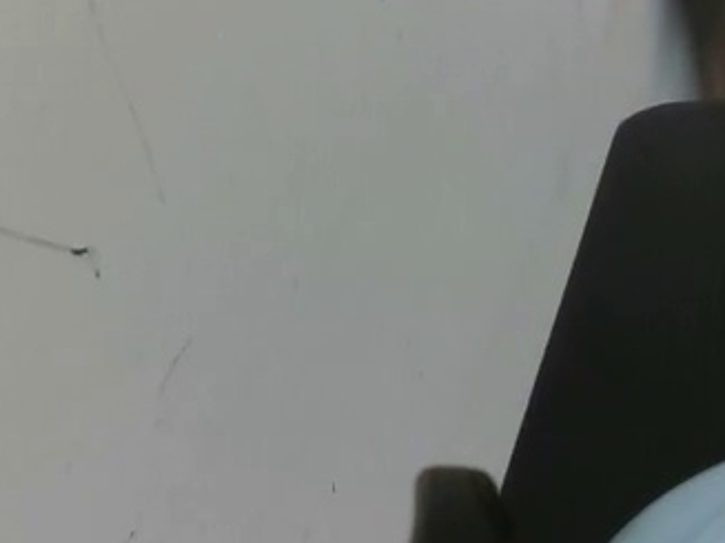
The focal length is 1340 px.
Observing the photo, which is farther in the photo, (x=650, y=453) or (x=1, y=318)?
(x=650, y=453)

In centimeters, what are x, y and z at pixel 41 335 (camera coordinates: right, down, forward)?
(-6.2, 1.2, 26.0)

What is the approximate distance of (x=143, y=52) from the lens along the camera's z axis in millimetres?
298

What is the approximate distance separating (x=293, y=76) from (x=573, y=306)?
248mm

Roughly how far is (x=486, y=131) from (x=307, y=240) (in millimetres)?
158

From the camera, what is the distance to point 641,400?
517 mm

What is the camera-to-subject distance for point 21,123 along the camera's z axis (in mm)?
258

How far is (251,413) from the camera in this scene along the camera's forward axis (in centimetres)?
33.2

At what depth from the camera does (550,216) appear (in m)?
0.572

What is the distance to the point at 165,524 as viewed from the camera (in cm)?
29.6

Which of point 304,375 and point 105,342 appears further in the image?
point 304,375

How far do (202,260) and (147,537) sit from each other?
6.5cm

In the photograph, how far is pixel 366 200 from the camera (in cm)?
40.1

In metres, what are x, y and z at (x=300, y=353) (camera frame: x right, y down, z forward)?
(-0.016, 0.022, 0.357)

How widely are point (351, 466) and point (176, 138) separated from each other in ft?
0.393

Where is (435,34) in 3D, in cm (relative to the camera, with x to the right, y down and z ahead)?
(2.5, -8.2, 46.2)

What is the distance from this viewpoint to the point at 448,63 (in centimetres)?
47.2

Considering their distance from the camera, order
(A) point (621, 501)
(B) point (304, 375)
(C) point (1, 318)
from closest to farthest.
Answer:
(C) point (1, 318) → (B) point (304, 375) → (A) point (621, 501)

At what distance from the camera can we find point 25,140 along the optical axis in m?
0.259

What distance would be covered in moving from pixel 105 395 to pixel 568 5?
0.395m

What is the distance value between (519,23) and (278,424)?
262mm

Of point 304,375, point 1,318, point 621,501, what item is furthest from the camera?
point 621,501
